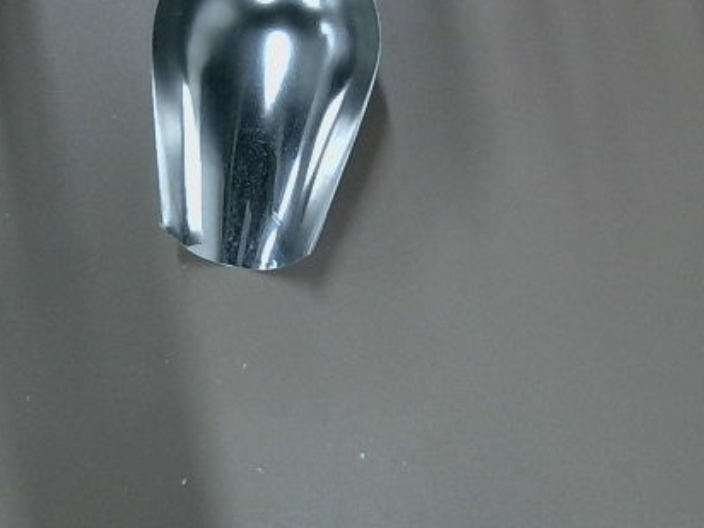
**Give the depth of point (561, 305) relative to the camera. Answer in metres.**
I'd estimate 0.371 m.

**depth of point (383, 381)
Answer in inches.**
Roughly 14.5 in.

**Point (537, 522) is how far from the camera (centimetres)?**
37.1 cm or so.

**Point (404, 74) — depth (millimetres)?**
About 369 mm from the camera.

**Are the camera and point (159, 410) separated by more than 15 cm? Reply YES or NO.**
YES

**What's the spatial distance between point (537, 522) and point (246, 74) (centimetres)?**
They're about 24.2 cm apart.

